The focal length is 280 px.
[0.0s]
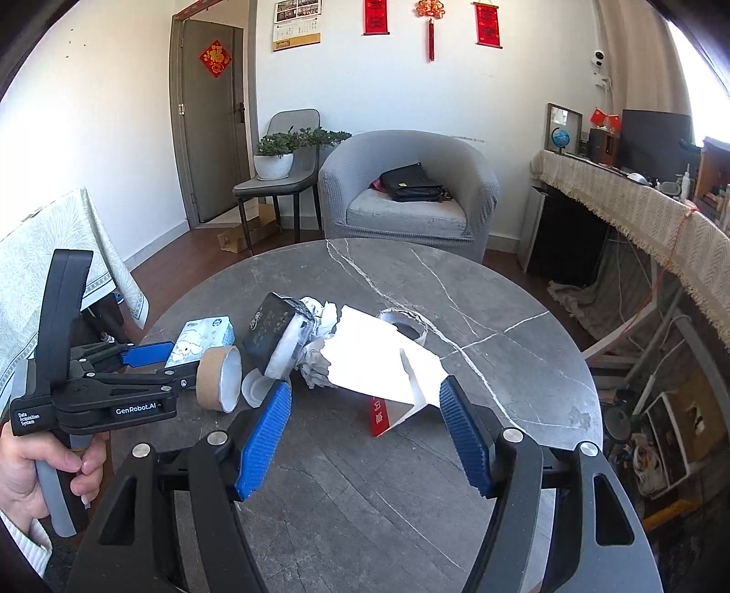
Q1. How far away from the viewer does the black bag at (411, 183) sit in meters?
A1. 1.212 meters.

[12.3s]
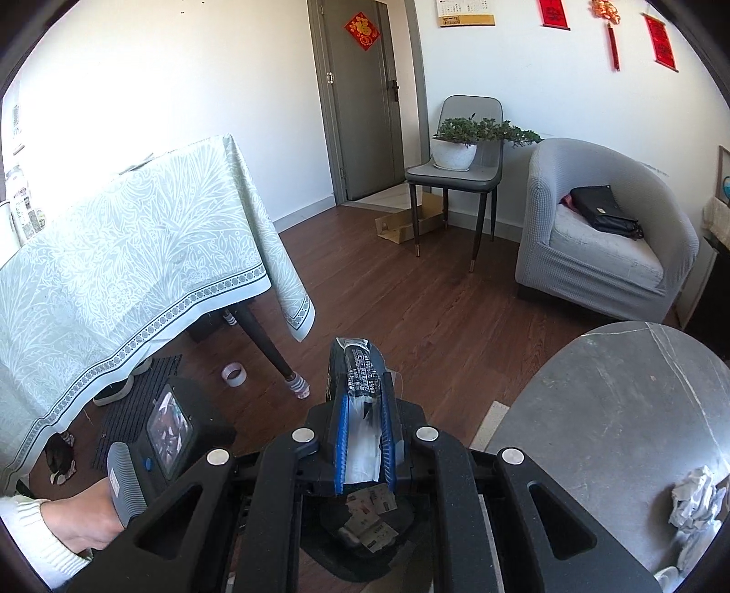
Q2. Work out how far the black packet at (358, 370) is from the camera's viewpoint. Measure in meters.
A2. 0.115 meters.

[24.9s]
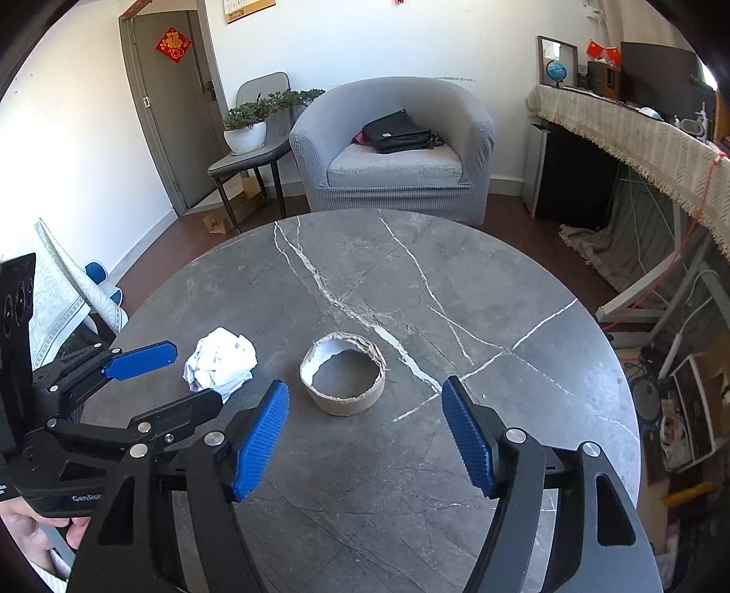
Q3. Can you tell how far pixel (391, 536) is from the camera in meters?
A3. 0.104 meters.

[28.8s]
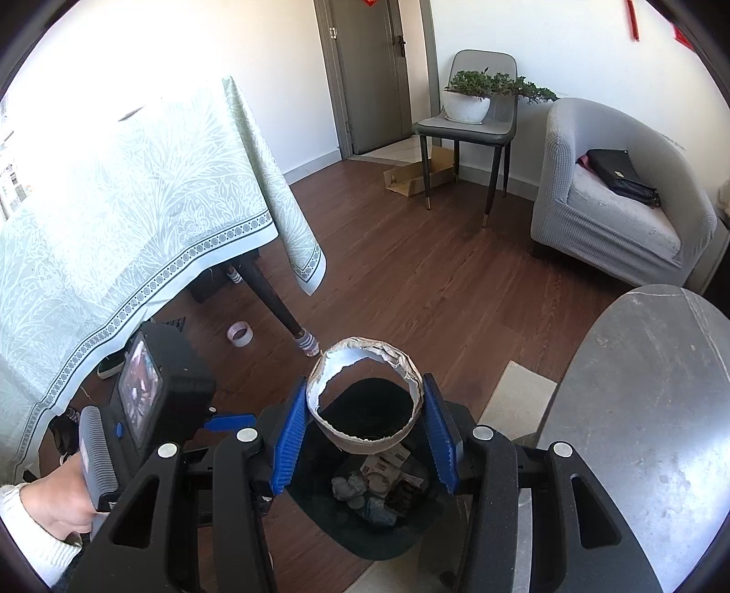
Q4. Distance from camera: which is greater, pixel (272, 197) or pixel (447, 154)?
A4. Pixel (447, 154).

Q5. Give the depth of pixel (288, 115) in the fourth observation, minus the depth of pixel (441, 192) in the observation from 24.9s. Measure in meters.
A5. 0.635 meters.

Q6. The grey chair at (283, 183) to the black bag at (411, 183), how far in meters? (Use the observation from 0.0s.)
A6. 0.621 meters.

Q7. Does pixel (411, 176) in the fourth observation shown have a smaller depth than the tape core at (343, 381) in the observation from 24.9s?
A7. No.

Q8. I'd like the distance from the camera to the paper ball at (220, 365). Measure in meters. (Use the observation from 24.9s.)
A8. 0.150 meters.

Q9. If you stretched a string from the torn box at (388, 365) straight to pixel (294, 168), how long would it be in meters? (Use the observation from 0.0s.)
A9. 1.605 meters.

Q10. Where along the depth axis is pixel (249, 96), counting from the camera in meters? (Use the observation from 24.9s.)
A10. 1.122 meters.

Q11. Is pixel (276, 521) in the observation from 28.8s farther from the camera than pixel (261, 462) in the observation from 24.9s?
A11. Yes.

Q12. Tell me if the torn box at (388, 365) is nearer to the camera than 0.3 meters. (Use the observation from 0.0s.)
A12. Yes.

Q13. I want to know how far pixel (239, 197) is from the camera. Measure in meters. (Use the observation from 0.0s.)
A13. 1.285 meters.

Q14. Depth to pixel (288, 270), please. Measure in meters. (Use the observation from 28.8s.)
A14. 1.092 meters.

